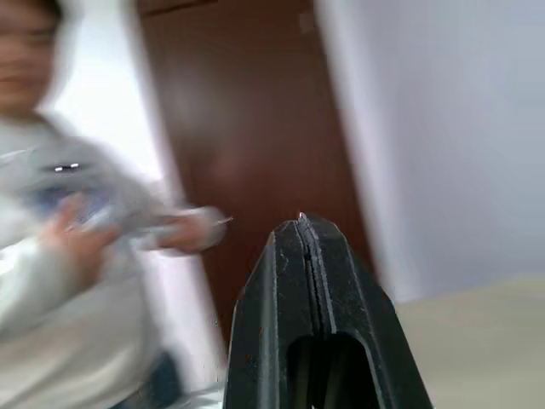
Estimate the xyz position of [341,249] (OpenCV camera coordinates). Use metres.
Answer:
(0.016, 0.010, 0.076)

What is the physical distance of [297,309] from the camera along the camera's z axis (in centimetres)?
6.4

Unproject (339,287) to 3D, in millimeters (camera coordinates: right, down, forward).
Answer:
(14, 16, 67)

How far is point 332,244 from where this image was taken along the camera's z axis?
77 millimetres

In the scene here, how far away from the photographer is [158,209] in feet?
2.44

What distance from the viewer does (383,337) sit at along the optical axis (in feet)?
0.20

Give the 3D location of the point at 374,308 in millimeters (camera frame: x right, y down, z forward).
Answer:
(21, 20, 66)

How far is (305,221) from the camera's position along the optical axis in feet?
0.29

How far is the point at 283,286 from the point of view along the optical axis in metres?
0.07

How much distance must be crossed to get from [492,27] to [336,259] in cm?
101.8

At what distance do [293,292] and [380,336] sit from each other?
1.8 centimetres

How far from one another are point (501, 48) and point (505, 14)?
0.251 ft

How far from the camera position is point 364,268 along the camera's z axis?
7.4 cm

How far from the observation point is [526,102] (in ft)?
2.57

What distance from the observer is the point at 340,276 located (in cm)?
6.9

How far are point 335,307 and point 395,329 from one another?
1.2 centimetres

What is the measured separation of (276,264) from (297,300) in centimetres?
1.0
